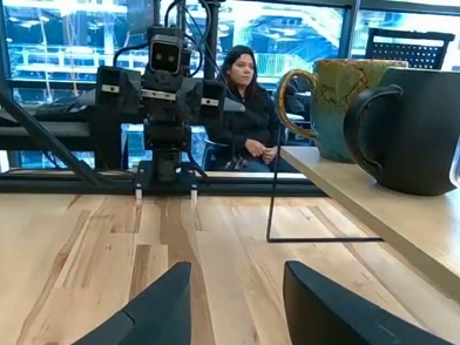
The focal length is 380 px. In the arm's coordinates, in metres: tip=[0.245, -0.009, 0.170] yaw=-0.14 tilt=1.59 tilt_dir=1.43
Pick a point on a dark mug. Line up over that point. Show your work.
Dark mug: at (425, 101)
Going straight down, the gripper lands: below the picture
Offset right in the picture ≈ 0.165 m
Offset up in the picture ≈ 0.220 m
Picture right, in the arm's axes = (cos(yaw), sin(yaw)) = (cos(-0.14), sin(-0.14)) = (0.990, -0.140)
Picture up, in the arm's axes = (-sin(yaw), cos(yaw)) = (0.140, 0.990)
Move = offset right × picture right + offset up × picture up = 0.165 × (0.990, -0.140) + 0.220 × (0.140, 0.990) = (0.194, 0.195) m
Target = tip + move = (0.245, -0.009) + (0.194, 0.195) = (0.439, 0.186) m
Distance to move = √(0.194² + 0.195²) = 0.275 m
Lined up before moving (within 0.02 m)? 0.275 ≥ 0.02, so no
